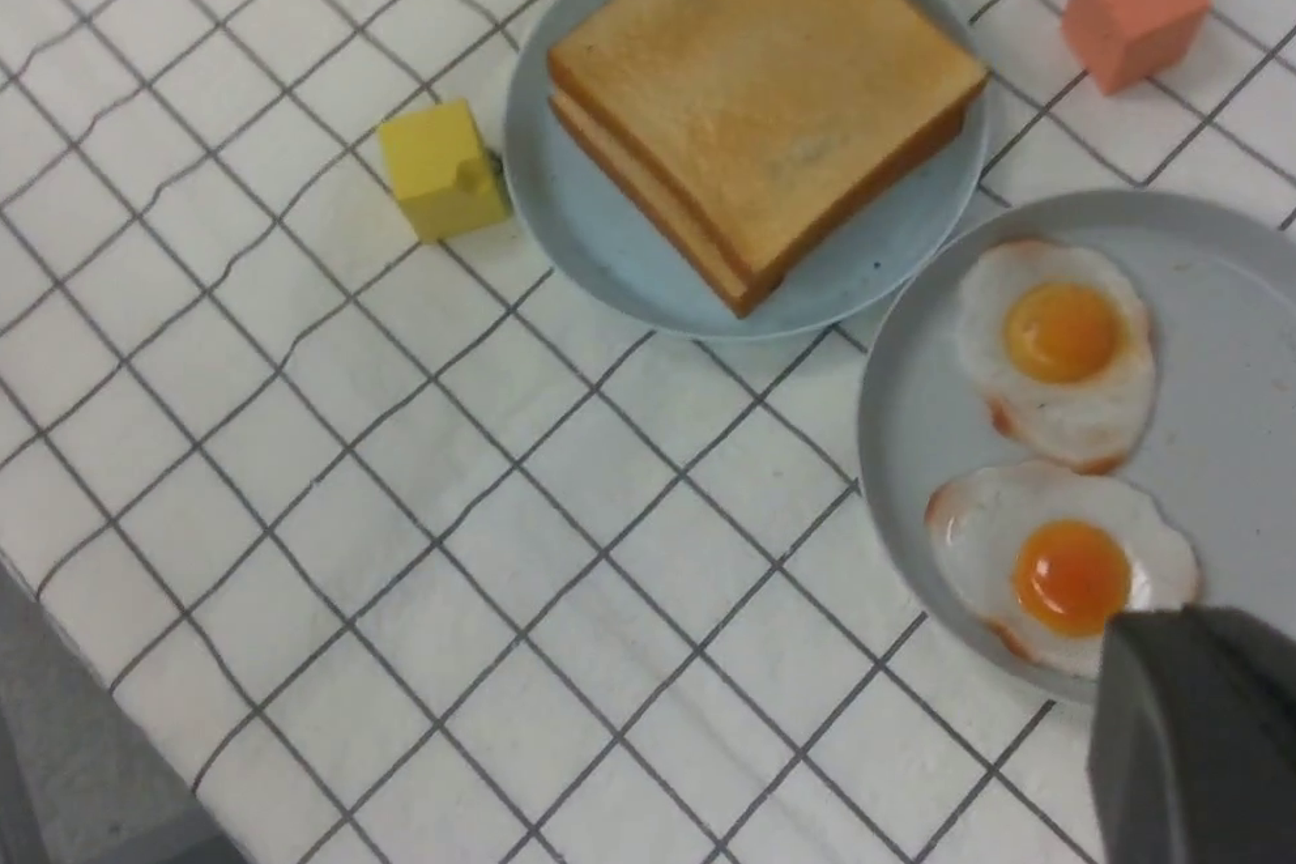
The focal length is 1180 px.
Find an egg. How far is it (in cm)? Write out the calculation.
Position in the image: (1060, 552)
Endpoints: (975, 614), (1136, 490)
Size in pixels = √((1136 − 975)² + (614 − 490)²) = 203 px
Real size ≈ 7.1 cm
Distance from the camera = focal length × real size ÷ size in pixels = 1180 × 7.1 ÷ 203 = 41.3 cm
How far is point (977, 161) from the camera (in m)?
0.446
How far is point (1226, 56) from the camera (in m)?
0.471
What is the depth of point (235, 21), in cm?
51.9
